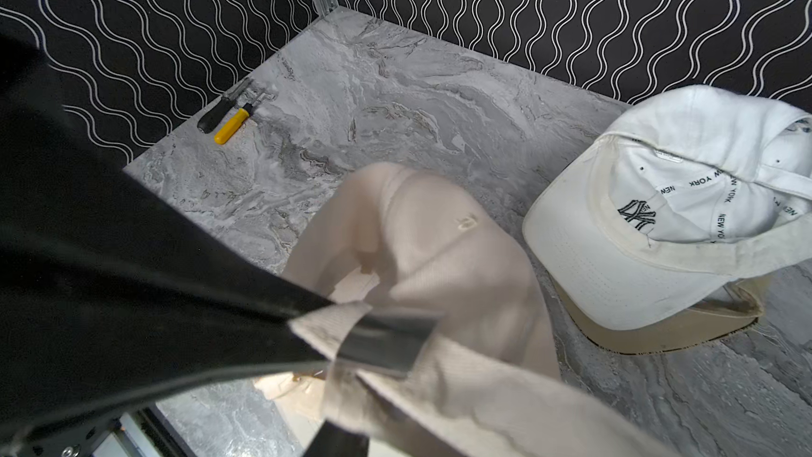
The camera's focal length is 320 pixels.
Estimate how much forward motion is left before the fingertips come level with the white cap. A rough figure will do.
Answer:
233mm.
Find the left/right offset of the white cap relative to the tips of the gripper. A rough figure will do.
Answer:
Right 268mm.
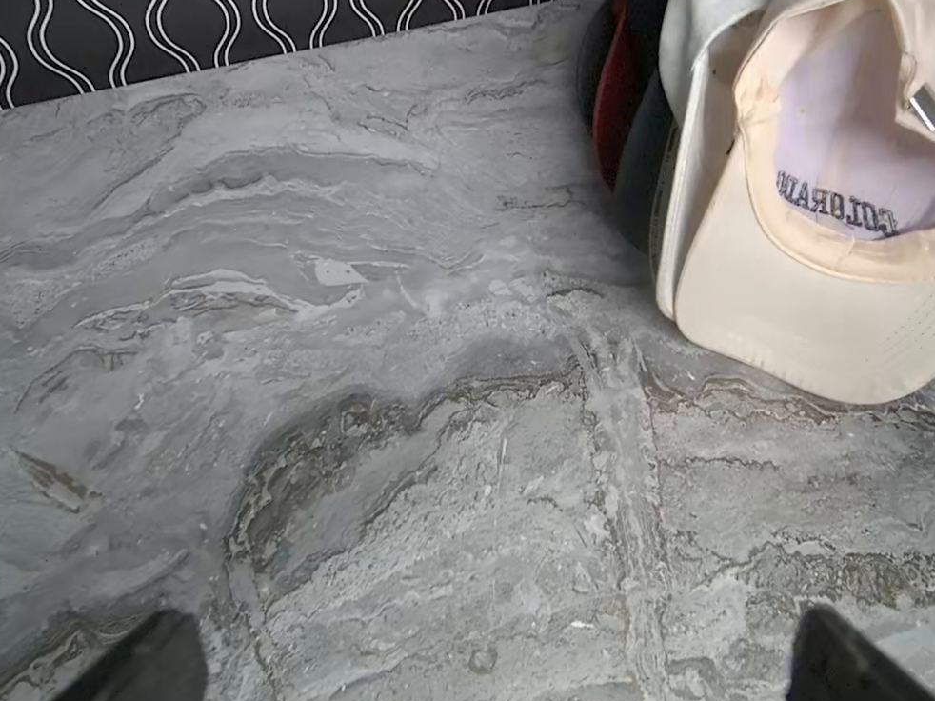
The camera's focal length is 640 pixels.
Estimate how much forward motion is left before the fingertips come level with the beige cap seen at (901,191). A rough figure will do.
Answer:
310mm.
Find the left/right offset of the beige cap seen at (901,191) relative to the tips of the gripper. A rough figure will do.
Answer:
Right 247mm.
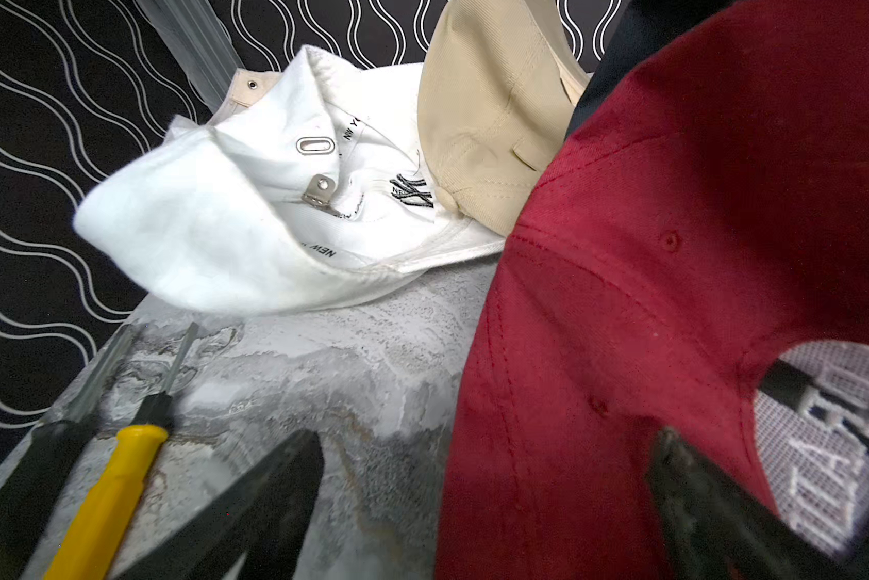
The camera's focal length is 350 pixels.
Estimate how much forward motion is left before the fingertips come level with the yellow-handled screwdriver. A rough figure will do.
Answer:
8mm.
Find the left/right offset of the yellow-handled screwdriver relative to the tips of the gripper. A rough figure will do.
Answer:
Left 159mm.
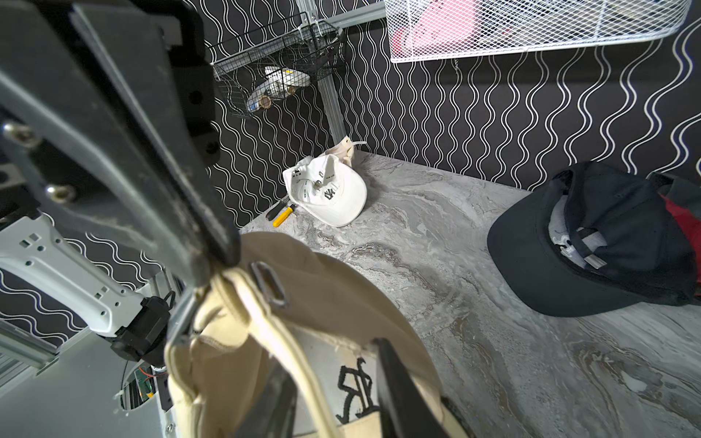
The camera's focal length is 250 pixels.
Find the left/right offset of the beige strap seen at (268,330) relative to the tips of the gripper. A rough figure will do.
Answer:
Left 21mm.
